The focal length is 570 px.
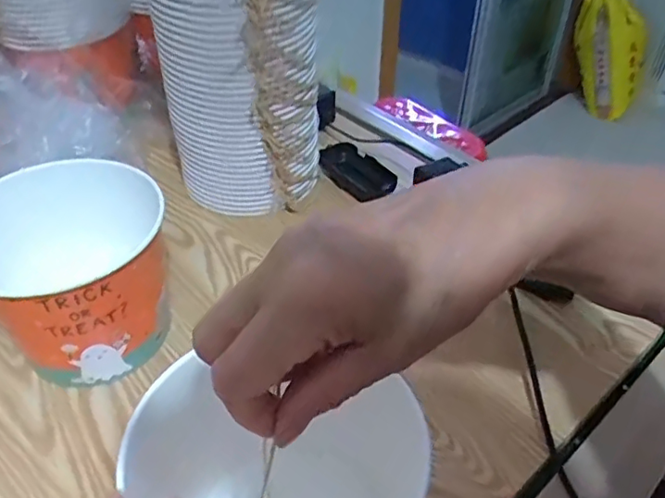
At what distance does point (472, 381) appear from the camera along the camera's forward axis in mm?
498

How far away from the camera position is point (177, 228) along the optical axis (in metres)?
0.657

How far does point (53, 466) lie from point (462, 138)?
0.967 metres

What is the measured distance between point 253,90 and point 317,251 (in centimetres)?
41.2

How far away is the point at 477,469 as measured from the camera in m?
0.441

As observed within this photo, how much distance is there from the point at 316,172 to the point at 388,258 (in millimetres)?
547

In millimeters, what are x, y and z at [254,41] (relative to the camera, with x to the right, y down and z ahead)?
(-73, -193, 533)

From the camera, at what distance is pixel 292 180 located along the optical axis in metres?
0.663

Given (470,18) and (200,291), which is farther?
(470,18)

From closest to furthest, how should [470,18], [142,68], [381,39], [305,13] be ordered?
[305,13] < [142,68] < [381,39] < [470,18]

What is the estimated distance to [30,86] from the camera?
2.391ft

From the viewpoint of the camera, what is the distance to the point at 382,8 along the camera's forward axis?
1568 millimetres

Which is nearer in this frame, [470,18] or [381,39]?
[381,39]

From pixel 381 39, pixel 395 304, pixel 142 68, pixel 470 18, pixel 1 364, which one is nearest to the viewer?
pixel 395 304

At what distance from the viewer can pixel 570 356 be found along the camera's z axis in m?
0.556

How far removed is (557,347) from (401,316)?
16.27 inches

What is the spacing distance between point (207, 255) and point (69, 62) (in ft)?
0.989

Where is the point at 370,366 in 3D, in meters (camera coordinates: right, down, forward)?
(0.014, 0.043, 0.213)

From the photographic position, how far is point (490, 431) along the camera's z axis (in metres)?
0.466

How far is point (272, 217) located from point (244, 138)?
10.3cm

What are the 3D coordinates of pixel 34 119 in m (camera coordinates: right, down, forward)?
(-0.347, -0.151, 0.670)

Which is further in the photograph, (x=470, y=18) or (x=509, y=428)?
(x=470, y=18)

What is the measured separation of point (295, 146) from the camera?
0.644 m
